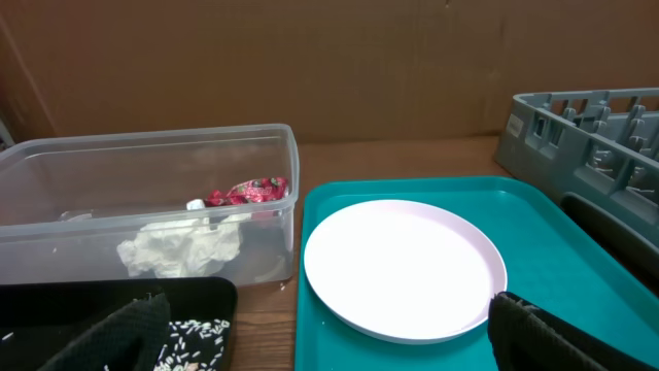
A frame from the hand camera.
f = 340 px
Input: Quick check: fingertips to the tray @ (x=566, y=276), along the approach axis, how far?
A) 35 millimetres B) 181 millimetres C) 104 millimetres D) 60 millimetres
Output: B
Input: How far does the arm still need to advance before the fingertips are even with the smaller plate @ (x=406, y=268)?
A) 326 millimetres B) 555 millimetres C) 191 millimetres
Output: C
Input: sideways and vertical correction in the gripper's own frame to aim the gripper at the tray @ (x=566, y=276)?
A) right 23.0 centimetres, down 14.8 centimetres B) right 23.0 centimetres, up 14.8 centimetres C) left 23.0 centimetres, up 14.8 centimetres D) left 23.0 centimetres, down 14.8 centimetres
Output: A
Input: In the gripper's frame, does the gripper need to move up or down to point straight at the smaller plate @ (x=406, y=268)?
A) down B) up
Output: A
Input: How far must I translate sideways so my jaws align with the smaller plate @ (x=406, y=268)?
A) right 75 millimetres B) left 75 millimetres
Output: A
